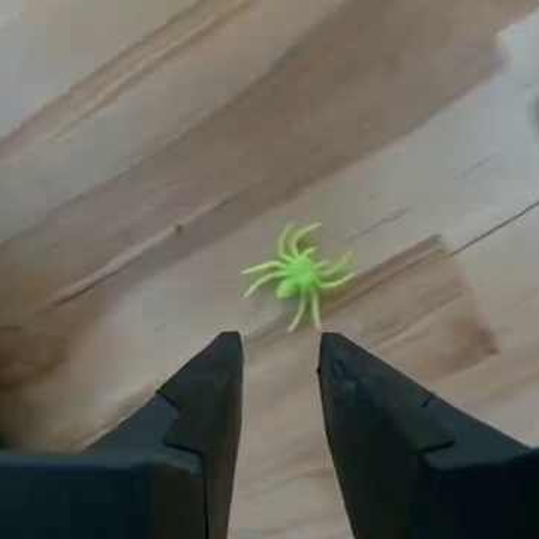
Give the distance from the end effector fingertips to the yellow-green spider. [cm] About 5.4 cm from the yellow-green spider.
